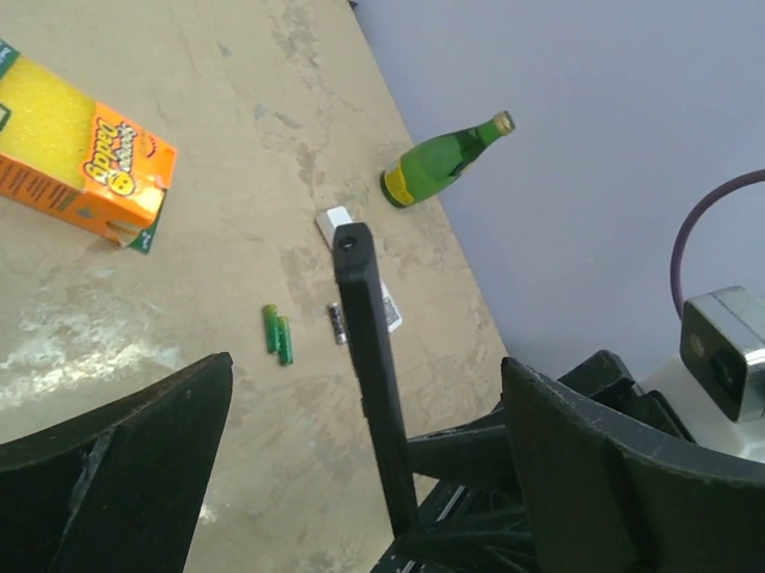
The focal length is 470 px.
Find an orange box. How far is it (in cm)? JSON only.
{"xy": [126, 166], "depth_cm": 29.9}
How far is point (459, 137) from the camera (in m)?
0.585
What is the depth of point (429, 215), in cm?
72.6
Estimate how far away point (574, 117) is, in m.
0.675
